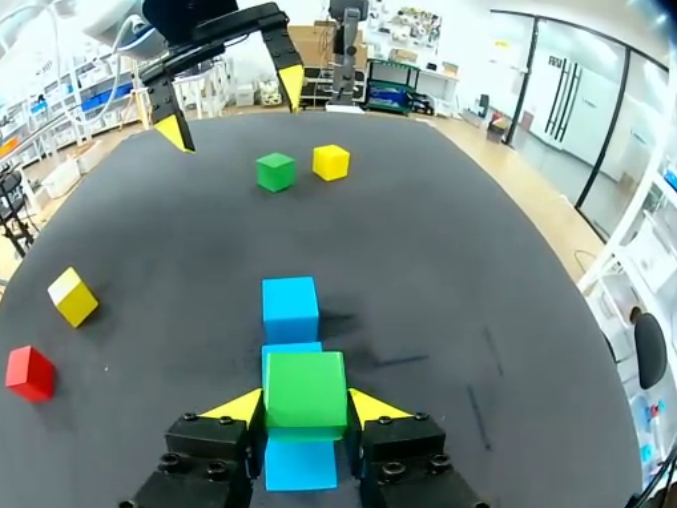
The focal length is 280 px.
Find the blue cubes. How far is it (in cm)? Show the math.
Pixel: (290, 305)
Edges: (262, 312), (318, 309)
Apparent size = sqrt((318 - 262)**2 + (312 - 309)**2) = 56 px
Physical size ~ 3.0 cm
Distance from the camera = focal length * physical size / apparent size = 280 * 3.0 / 56 = 15.0 cm
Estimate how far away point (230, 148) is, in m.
0.361
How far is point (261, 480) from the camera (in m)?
0.118
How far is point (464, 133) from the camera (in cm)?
298.2
